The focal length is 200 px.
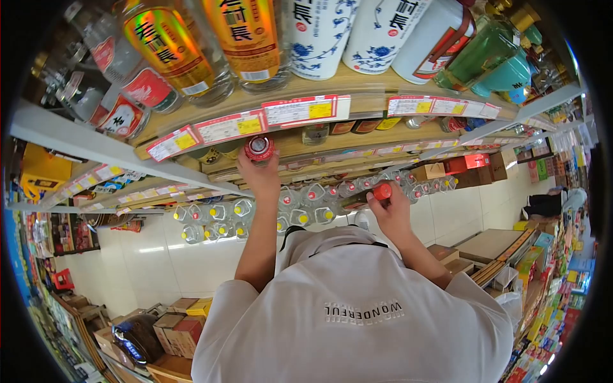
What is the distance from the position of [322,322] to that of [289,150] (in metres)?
0.434

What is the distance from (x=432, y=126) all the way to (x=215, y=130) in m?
0.658

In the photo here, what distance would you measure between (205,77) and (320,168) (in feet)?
2.234

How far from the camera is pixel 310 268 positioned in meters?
0.347

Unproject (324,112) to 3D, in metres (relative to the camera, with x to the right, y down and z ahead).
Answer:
(0.025, -0.106, 0.243)

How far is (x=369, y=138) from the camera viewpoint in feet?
1.759

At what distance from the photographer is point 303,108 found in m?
0.232

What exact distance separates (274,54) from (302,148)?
0.383 m

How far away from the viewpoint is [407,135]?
0.547 meters

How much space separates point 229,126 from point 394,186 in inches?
12.39

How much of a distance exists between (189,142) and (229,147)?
0.626ft

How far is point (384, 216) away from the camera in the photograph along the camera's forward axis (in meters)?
0.363

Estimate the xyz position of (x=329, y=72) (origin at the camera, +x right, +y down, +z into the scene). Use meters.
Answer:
(0.032, -0.154, 0.216)

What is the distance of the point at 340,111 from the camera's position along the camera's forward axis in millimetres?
249

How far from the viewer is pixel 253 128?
244 mm

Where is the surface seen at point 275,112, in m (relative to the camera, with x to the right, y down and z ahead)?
(-0.037, -0.101, 0.231)

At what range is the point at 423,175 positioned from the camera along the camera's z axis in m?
1.238

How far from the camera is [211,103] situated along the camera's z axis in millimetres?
218
